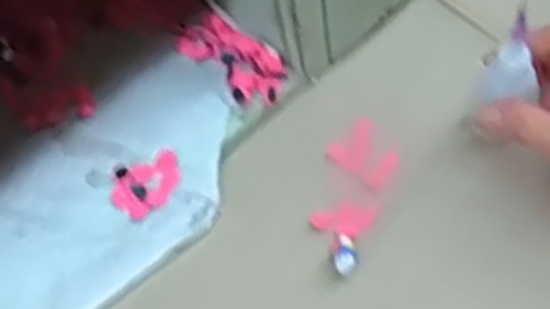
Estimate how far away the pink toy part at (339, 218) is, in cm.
47.4
